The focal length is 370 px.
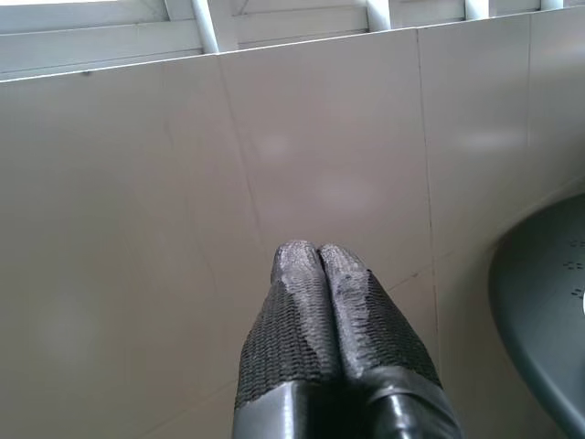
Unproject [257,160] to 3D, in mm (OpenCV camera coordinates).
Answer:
(-27, -41, 263)

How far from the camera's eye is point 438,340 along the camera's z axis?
44.8 centimetres

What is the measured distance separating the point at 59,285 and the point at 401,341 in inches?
8.30

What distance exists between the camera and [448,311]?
0.45 meters

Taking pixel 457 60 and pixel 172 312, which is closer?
pixel 172 312

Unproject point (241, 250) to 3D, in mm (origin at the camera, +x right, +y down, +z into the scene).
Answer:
(-39, 23, 269)

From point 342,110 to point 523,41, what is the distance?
0.28 meters

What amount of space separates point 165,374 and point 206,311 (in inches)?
1.98

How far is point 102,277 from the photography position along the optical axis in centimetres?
22.0

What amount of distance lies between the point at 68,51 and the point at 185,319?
202mm

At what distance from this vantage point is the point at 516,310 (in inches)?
13.13

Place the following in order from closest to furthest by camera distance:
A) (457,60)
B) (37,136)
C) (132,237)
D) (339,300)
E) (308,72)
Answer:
(339,300) → (37,136) → (132,237) → (308,72) → (457,60)

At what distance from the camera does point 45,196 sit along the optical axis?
0.20 metres

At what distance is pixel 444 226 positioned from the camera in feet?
1.34

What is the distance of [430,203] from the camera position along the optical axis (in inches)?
15.27

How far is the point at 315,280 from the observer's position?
0.07 meters

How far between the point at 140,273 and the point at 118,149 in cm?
7.7

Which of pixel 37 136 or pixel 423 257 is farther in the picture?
pixel 423 257

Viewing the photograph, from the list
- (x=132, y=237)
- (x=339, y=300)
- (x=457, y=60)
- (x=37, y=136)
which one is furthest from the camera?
(x=457, y=60)

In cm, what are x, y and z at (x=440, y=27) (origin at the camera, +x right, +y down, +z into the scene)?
(13.5, -17.8, 34.6)

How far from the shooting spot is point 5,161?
0.18 m

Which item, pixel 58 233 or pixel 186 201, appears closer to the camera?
pixel 58 233
